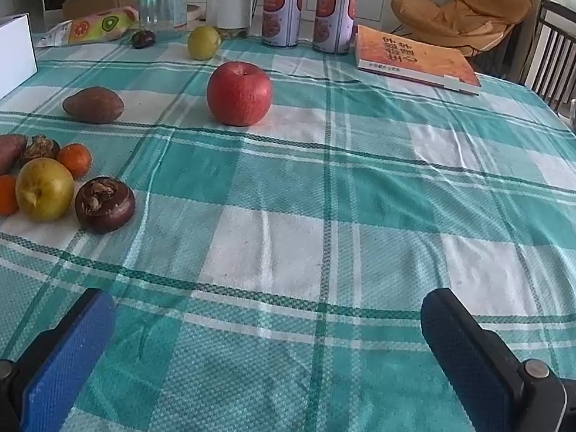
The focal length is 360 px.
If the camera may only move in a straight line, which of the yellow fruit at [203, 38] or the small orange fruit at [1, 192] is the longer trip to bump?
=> the yellow fruit
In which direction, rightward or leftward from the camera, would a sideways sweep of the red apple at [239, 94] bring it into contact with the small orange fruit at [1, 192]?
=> leftward
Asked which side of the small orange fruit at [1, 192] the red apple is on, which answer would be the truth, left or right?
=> right
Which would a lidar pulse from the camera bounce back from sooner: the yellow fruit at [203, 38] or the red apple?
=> the red apple
